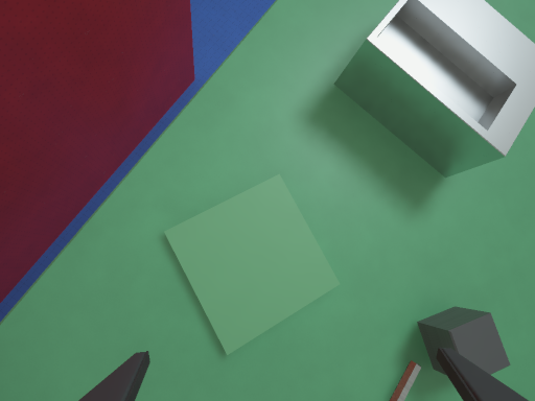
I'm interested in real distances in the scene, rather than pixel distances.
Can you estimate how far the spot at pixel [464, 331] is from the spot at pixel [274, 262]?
150 millimeters

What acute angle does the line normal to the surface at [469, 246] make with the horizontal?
90°

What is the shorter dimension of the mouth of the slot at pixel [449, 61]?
54 millimeters

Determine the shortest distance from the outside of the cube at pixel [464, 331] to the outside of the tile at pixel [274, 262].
77 millimeters

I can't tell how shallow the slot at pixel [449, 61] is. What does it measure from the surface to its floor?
22 millimeters

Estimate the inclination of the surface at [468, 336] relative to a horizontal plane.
0°

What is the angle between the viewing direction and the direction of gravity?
15°

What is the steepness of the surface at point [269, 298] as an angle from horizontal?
0°

